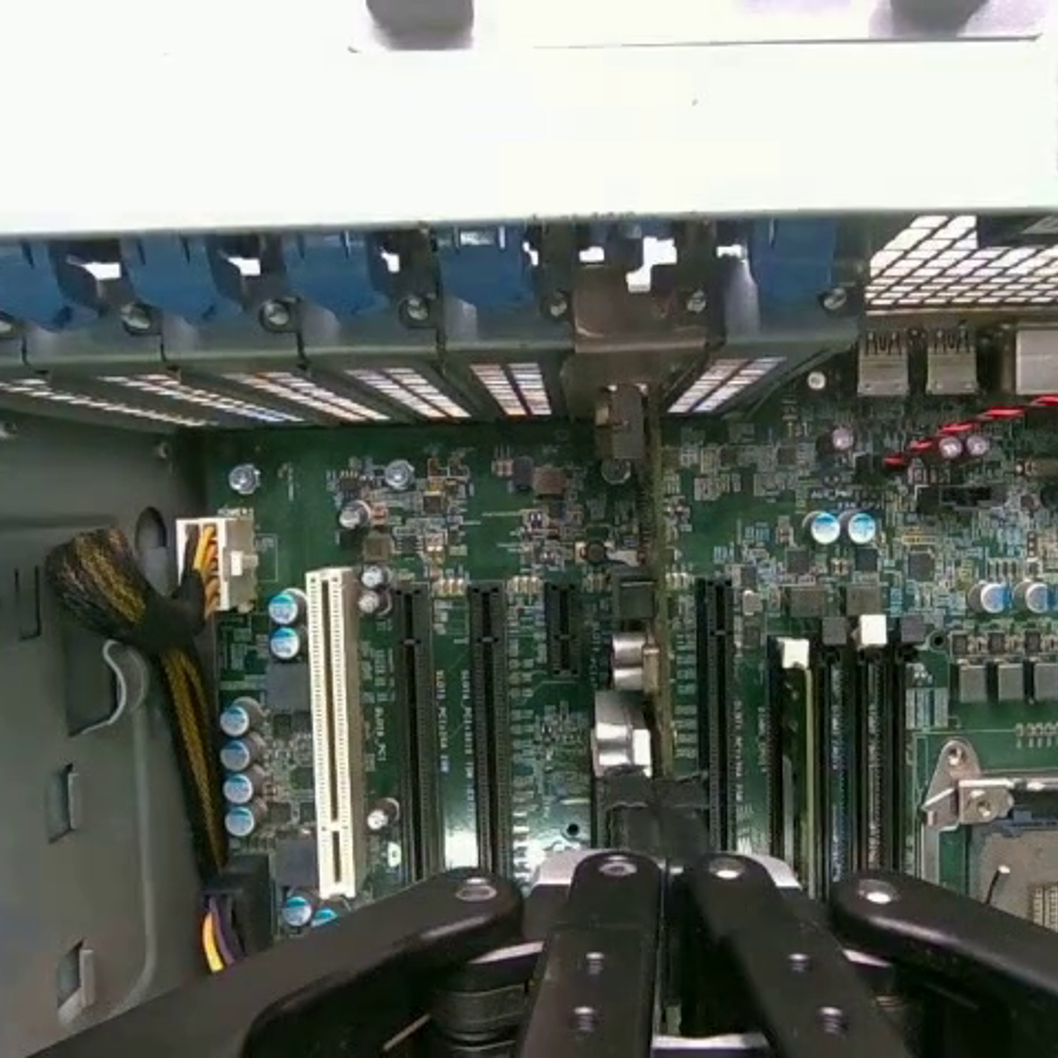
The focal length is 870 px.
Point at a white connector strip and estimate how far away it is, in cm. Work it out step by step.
Position in the image: (331, 589)
Endpoints: (331, 569), (343, 895)
Size in the image = sqrt((343 - 331)^2 + (895 - 569)^2) = 326 px
True size ≈ 8.6 cm
Depth = focal length * true size / size in the image = 870 * 8.6 / 326 = 23.0 cm
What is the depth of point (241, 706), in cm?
23.1
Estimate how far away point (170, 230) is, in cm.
8.5
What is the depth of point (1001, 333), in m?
0.219
